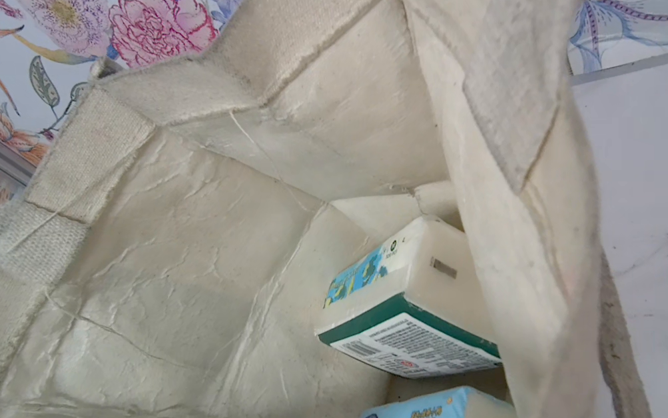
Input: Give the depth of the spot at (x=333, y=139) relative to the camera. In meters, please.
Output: 0.212
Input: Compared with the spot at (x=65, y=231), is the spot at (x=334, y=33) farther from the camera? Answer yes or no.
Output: no
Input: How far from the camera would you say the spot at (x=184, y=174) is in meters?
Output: 0.249
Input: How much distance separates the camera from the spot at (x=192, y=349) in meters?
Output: 0.292
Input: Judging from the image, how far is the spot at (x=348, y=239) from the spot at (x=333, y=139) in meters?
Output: 0.136
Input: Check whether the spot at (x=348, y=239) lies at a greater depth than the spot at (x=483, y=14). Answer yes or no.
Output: yes
